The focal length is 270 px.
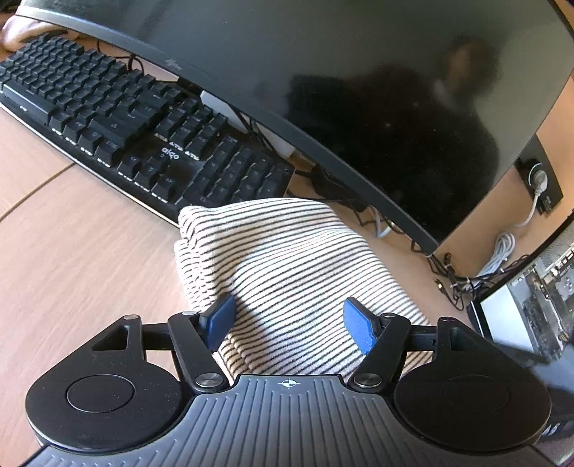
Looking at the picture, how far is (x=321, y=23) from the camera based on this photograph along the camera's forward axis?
0.19 meters

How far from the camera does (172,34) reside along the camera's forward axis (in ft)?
0.65

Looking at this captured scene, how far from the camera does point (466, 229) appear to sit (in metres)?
0.50

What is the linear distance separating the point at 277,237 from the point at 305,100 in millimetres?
145

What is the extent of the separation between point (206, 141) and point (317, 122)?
0.11 metres

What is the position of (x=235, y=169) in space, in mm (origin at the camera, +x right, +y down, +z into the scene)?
(-49, -63, 244)

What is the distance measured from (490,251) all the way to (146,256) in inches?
27.18

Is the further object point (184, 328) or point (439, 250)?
point (439, 250)

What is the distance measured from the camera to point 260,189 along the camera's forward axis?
251 mm

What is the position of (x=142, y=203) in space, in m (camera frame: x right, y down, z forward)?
(-0.119, -0.027, 0.198)

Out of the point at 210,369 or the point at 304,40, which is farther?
the point at 304,40

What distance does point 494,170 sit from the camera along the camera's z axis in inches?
9.08

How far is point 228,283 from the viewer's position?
0.15 metres

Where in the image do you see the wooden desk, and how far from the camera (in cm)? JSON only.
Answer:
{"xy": [79, 259], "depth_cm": 14.7}

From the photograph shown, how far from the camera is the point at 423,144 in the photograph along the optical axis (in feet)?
0.77

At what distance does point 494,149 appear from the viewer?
0.720 feet

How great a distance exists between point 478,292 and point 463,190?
43.3 centimetres

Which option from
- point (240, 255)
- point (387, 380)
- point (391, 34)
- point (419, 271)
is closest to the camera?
point (387, 380)
